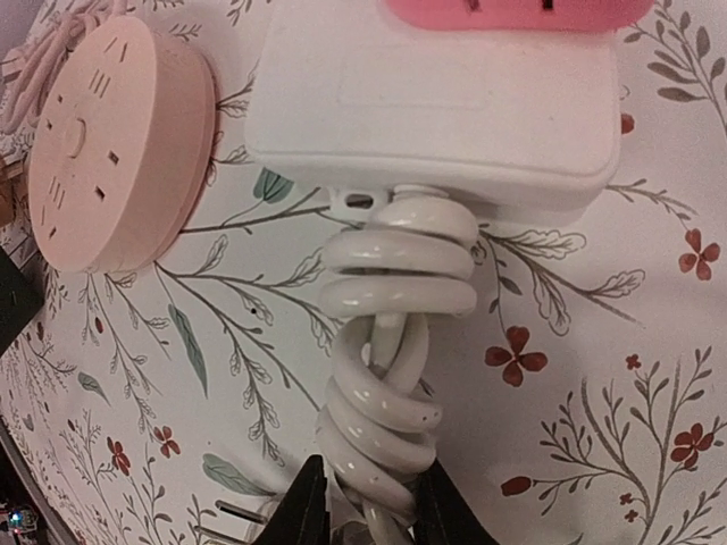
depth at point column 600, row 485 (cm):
7.8
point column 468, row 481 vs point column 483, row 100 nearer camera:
point column 483, row 100
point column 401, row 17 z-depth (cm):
6.4
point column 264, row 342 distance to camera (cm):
11.3
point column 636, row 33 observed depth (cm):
7.4
